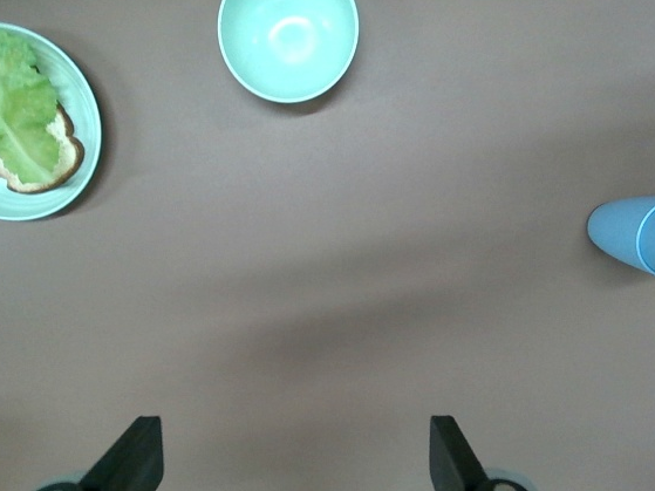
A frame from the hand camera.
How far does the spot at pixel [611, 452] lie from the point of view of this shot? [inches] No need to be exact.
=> 22 in
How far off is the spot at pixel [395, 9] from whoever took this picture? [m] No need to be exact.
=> 0.48 m
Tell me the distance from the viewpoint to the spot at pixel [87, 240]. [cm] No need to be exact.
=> 51 cm
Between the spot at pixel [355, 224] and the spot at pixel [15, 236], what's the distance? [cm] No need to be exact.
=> 39 cm
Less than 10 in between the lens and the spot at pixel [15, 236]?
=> no
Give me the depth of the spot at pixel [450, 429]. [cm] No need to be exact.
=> 14 cm
